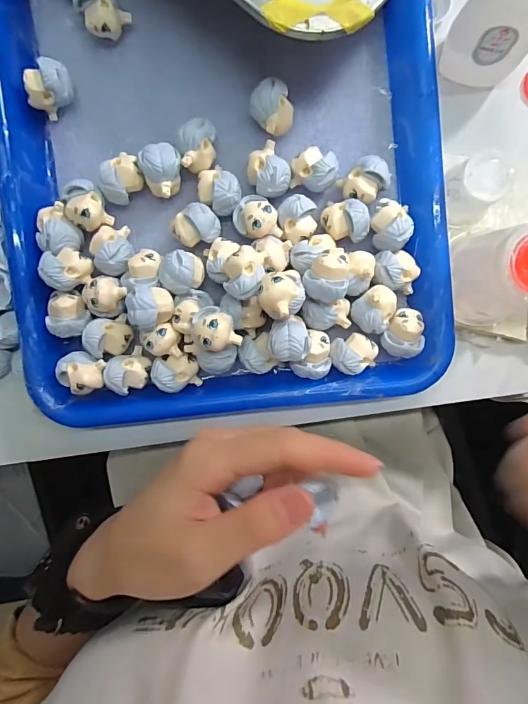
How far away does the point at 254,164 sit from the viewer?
9.13 inches

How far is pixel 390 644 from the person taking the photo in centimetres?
18.6

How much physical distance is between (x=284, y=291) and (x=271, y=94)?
0.377 feet

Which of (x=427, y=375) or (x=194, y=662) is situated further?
(x=427, y=375)

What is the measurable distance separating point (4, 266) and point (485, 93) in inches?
12.17

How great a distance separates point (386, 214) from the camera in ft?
0.762

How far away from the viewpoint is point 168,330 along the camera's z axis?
232 mm

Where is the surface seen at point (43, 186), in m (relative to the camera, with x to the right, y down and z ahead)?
(-0.133, -0.100, 0.247)

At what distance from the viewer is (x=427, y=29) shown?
0.722 ft

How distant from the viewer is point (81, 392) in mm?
237

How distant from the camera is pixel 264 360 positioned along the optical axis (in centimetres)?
23.5

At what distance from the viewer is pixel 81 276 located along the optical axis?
23.4 cm

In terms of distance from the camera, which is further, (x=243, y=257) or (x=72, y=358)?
(x=72, y=358)

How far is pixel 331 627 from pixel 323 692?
3.0cm

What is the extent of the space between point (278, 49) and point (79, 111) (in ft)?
0.411

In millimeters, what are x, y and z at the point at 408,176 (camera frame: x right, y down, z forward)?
(86, -105, 241)

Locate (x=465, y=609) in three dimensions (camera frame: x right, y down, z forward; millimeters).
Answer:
(96, 122, 197)

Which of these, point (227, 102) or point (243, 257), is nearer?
point (243, 257)

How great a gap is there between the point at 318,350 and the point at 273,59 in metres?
0.176

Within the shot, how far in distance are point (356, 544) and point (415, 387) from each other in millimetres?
105

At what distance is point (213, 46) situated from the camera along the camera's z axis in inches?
9.59
